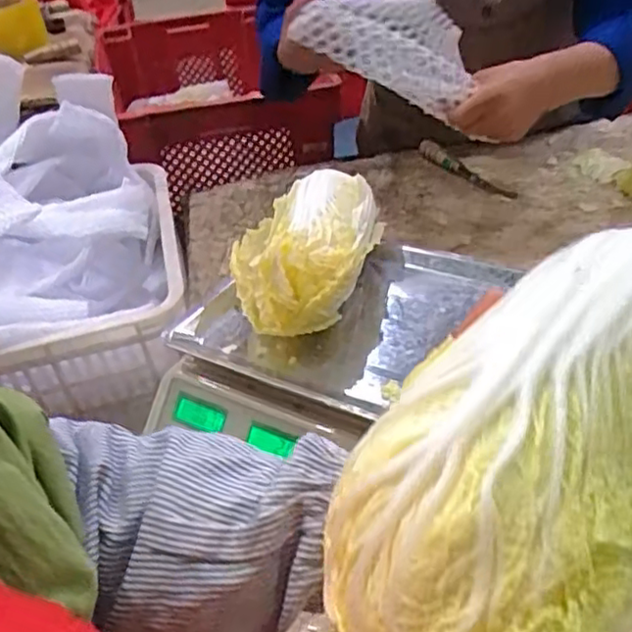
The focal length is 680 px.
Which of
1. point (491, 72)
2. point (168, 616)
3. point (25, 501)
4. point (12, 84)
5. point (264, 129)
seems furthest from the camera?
point (264, 129)

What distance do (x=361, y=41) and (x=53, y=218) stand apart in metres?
0.418

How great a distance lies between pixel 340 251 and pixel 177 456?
288mm

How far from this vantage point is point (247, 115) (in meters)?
1.187

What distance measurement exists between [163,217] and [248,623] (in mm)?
706

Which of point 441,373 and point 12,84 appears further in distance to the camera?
point 12,84

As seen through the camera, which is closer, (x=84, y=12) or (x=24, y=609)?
(x=24, y=609)

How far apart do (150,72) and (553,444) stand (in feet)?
4.989

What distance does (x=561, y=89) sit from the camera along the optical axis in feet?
2.555

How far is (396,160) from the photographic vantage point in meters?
1.115

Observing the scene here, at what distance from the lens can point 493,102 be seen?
729 mm

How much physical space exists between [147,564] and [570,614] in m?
0.198

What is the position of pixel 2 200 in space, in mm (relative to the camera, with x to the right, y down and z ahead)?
(-372, -137, 814)

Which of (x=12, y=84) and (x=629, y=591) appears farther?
(x=12, y=84)

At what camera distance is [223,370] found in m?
0.612

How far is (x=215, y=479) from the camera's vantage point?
33.9 centimetres

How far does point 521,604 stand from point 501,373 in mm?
69

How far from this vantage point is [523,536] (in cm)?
19.8

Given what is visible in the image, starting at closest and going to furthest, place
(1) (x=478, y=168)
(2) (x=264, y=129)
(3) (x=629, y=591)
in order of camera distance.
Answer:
1. (3) (x=629, y=591)
2. (1) (x=478, y=168)
3. (2) (x=264, y=129)

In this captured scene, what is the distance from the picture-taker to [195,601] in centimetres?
31.3

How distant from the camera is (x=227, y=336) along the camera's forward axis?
24.61 inches

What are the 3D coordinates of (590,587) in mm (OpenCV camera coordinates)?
(80, 79, 198)

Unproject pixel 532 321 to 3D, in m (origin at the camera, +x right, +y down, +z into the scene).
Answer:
(0.074, 0.002, 0.231)
